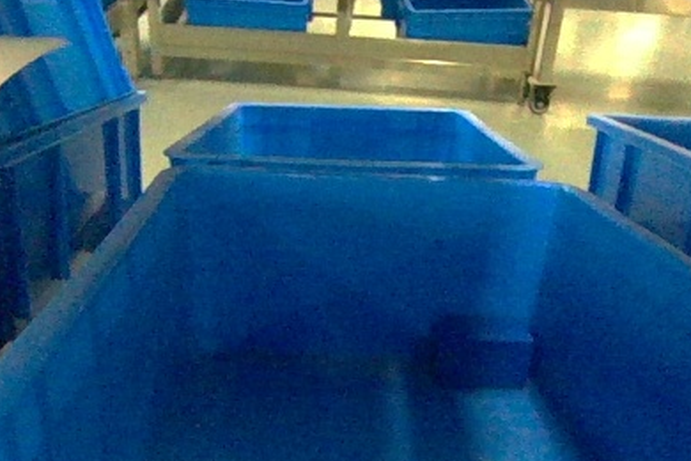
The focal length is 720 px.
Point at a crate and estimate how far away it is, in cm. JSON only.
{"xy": [318, 139], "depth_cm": 98.3}
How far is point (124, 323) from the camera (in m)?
0.37
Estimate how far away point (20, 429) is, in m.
0.23
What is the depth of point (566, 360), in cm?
53.2
